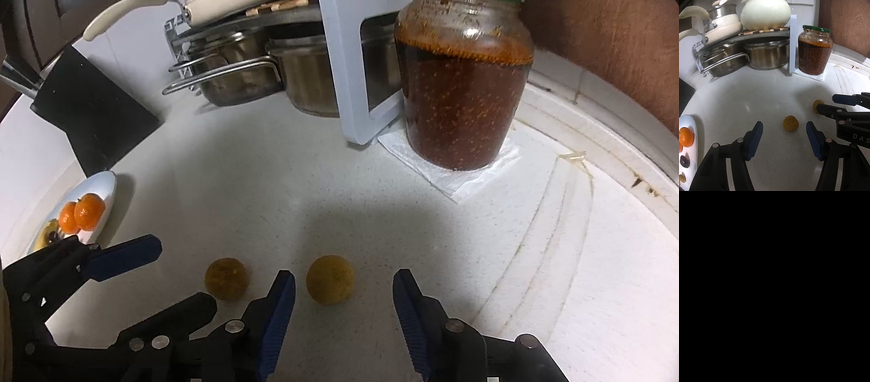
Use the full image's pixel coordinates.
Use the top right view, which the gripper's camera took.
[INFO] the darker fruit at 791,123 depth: 13.9 cm
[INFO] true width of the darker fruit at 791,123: 2.7 cm
